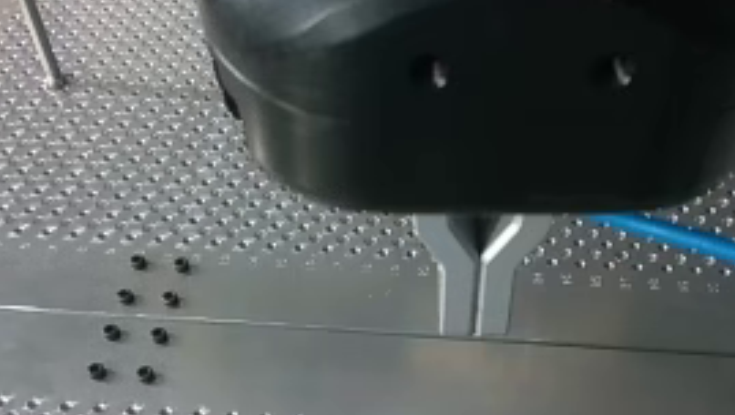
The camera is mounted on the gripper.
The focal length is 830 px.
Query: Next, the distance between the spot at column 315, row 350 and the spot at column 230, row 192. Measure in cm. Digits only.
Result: 16.2
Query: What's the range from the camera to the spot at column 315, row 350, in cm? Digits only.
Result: 53.0
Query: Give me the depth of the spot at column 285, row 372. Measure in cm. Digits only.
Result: 51.9
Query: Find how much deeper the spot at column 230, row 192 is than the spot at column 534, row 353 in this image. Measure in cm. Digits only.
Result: 11.0
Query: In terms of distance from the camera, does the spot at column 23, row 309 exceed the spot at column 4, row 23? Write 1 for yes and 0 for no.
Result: 0
